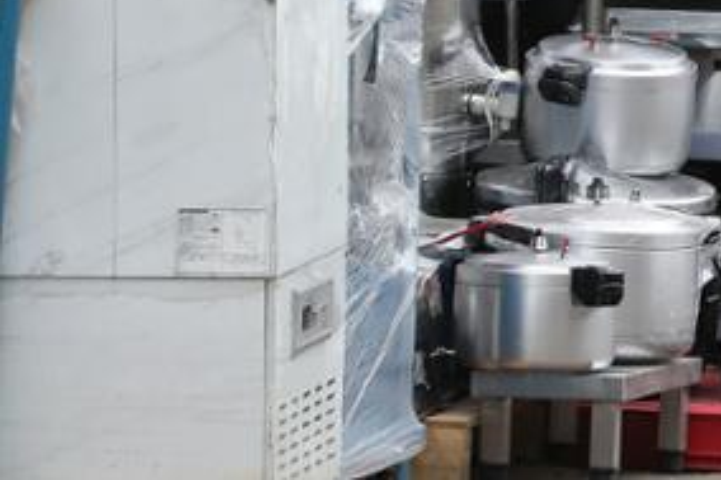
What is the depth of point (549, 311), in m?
14.41
